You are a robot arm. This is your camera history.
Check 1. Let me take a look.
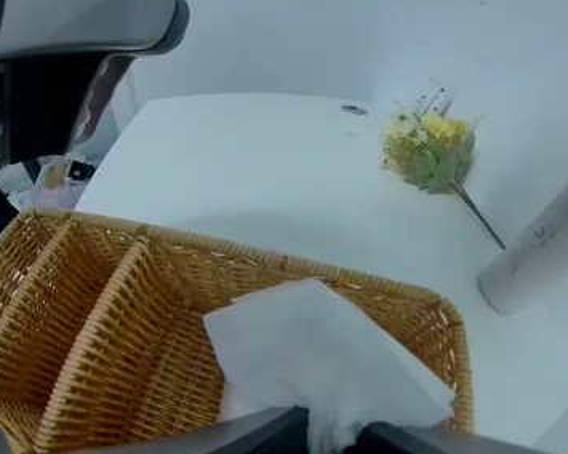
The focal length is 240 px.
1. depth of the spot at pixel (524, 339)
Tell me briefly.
Looks like 0.164 m.
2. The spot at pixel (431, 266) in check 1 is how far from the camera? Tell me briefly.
It's roughly 0.234 m from the lens.
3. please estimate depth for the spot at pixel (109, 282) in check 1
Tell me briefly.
Depth: 0.108 m.
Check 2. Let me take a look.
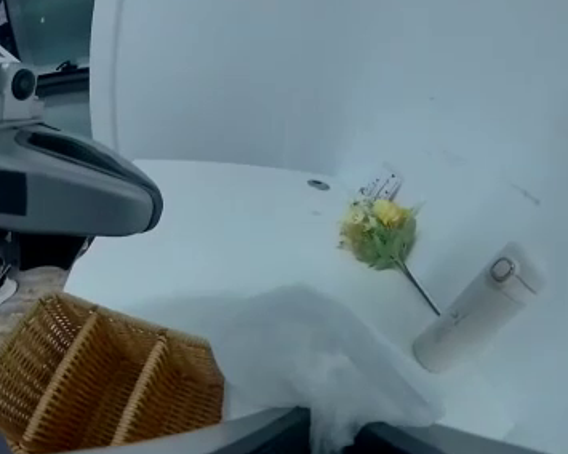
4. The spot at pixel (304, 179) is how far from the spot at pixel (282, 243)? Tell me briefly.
They're about 0.326 m apart.
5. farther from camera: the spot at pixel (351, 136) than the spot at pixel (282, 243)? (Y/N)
Y
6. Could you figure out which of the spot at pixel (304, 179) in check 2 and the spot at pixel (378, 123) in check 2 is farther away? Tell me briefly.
That's the spot at pixel (304, 179) in check 2.
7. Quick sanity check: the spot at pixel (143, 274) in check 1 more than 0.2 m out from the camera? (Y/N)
N
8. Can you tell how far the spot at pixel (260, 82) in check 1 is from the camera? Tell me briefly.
0.819 m or so.
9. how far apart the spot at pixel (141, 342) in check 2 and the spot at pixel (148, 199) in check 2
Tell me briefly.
Best guess: 0.134 m.
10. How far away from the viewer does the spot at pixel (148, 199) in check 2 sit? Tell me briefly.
0.117 m or so.
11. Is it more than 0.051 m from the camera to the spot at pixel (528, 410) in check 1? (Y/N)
Y
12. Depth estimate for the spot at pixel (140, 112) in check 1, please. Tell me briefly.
0.513 m or so.
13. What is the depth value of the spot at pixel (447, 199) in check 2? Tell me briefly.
That's 0.381 m.
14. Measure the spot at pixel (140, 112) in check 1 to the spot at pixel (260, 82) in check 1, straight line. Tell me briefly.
~0.448 m
